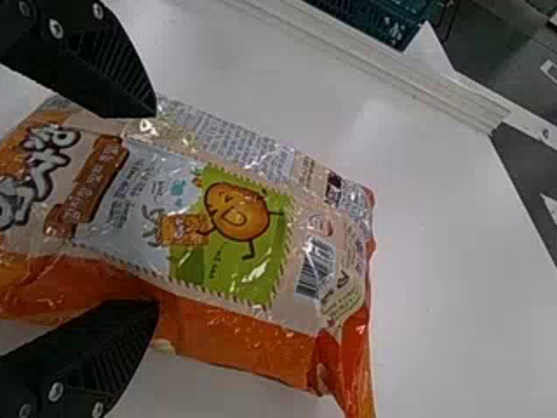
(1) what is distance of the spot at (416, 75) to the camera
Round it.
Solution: 53 cm
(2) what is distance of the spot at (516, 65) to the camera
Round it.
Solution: 448 cm
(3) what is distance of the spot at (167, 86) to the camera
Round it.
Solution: 34 cm
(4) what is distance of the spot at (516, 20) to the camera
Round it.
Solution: 646 cm
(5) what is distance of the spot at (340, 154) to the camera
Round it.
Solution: 38 cm
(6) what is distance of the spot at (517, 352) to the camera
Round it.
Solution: 30 cm
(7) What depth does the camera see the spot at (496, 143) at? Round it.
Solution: 265 cm
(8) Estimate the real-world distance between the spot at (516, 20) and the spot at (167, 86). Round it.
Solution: 816 cm
